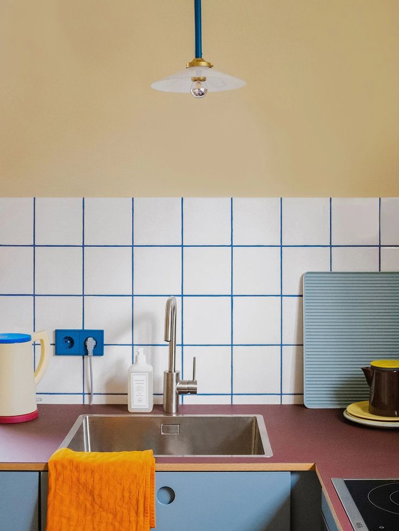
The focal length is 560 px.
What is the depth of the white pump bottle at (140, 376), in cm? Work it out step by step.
Endpoints: (140, 347), (140, 413)
Actual size ≈ 19.7 cm
Apparent size = 413 − 347 = 66 px
Depth = focal length × actual size / apparent size = 560 × 19.7 / 66 = 167.2 cm
